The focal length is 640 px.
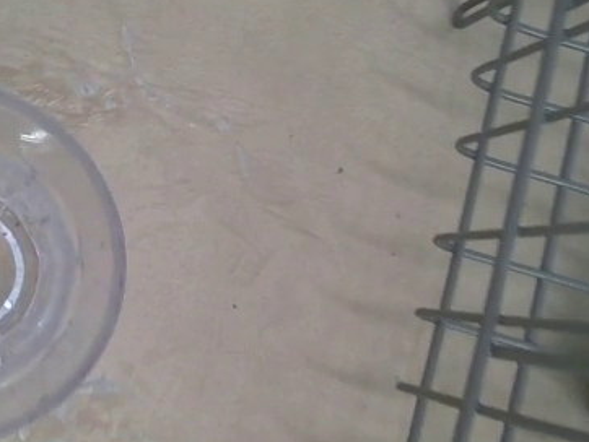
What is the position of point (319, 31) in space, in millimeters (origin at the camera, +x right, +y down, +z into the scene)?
(10, -81, 284)

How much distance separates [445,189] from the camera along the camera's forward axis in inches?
12.08

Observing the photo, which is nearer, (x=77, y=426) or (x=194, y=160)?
(x=77, y=426)

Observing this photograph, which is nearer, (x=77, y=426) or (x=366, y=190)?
(x=77, y=426)

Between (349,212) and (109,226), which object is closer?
(109,226)

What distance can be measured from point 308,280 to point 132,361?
0.082 meters

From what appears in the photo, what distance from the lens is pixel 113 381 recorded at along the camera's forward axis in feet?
0.754

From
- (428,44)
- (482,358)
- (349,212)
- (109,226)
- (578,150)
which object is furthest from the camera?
(578,150)

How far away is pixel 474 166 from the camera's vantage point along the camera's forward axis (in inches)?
12.38

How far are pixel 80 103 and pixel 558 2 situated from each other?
0.170 meters

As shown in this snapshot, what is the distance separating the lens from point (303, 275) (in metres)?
0.271

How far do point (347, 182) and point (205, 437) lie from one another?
0.124 meters

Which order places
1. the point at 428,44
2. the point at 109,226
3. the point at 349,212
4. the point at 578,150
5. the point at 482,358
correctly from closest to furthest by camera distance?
the point at 482,358 → the point at 109,226 → the point at 349,212 → the point at 428,44 → the point at 578,150

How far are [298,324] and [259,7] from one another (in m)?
0.133

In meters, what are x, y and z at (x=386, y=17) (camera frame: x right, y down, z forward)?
(0.040, -0.091, 0.301)

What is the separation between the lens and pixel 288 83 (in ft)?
0.904

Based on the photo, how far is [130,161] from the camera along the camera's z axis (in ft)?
0.792

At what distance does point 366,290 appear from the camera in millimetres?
284

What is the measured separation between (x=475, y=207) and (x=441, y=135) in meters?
0.037

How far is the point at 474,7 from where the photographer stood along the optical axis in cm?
32.4

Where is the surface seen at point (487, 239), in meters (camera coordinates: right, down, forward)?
(0.089, 0.009, 0.314)

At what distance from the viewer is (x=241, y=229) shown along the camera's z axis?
260mm

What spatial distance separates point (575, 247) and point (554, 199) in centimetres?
2.7
